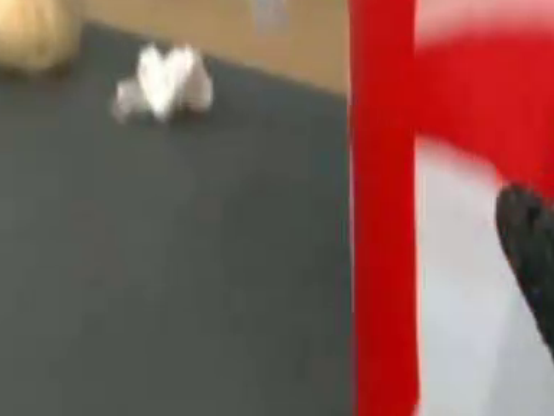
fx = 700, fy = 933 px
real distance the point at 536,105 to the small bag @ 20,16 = 16.5 inches
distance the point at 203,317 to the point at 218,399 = 1.7 inches
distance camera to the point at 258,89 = 20.9 inches
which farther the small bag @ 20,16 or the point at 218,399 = The small bag @ 20,16
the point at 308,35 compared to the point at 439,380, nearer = The point at 439,380
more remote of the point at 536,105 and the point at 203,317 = The point at 203,317
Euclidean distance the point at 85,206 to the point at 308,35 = 12.3 inches
